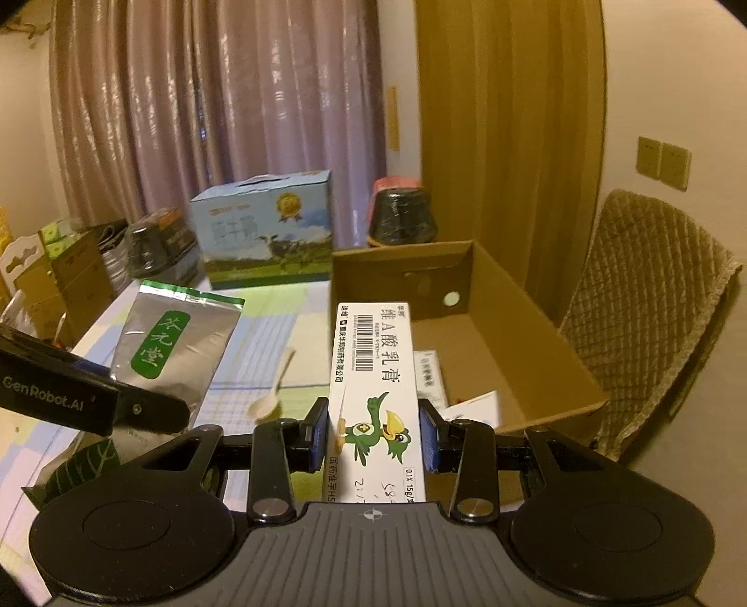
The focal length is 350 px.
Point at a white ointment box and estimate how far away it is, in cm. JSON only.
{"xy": [376, 388], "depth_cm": 13.9}
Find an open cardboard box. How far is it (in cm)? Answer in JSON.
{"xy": [537, 355], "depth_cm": 34.2}
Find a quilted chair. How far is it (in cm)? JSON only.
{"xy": [654, 304], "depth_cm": 54.2}
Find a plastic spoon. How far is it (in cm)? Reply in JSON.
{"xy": [276, 388], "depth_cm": 44.8}
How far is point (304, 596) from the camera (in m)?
0.036
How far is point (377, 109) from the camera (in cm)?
131.5
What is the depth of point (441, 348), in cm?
49.8
